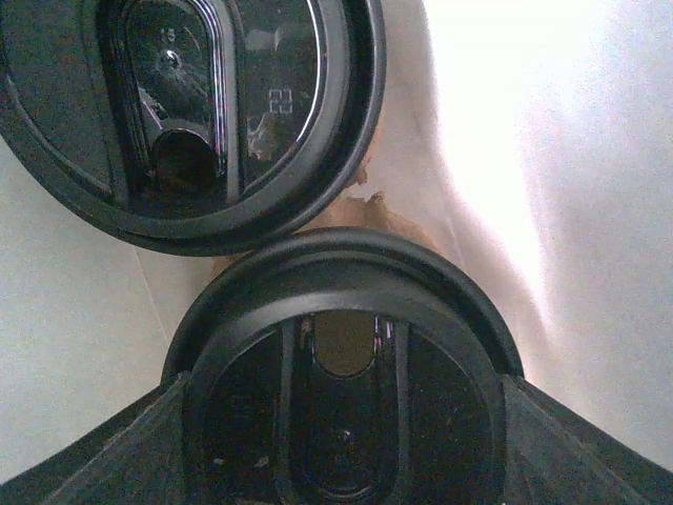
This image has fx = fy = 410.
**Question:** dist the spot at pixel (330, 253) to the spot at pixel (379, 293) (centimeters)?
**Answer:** approx. 2.4 cm

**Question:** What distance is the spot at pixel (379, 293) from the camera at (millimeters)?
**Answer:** approx. 90 mm

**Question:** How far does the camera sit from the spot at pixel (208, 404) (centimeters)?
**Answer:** approx. 9.0 cm

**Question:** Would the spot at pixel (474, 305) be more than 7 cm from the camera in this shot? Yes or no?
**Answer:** yes

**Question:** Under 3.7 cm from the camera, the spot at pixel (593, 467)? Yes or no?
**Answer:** no

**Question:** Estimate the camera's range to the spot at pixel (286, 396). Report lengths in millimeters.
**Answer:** approx. 92 mm

